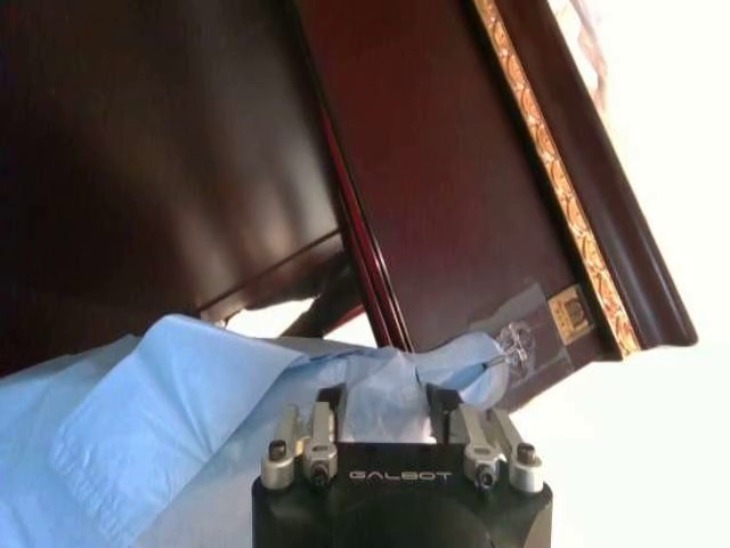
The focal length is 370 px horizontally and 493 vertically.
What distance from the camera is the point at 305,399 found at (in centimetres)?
22.8

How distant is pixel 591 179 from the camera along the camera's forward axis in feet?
0.851

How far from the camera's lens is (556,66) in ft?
0.876

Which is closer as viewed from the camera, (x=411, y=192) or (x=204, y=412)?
(x=204, y=412)

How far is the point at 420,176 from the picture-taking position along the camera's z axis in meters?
0.283

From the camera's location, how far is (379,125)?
0.946ft

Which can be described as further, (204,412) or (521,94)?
(521,94)

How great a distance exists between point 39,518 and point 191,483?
86mm

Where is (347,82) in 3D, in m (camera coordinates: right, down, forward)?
(-0.017, -0.116, 0.292)

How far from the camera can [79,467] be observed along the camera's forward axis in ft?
0.617

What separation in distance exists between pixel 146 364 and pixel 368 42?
0.765ft

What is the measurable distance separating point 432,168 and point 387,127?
43 millimetres

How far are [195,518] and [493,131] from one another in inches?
10.98

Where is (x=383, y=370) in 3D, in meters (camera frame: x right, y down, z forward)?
(0.009, 0.043, 0.234)

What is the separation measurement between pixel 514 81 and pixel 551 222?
8.3 cm

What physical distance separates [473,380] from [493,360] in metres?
0.019

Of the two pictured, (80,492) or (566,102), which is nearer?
(80,492)

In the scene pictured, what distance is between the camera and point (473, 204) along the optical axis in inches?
11.01

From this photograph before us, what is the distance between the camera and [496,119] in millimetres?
286

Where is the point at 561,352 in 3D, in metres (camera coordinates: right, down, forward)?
(0.137, 0.039, 0.264)

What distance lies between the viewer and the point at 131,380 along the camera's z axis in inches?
7.71
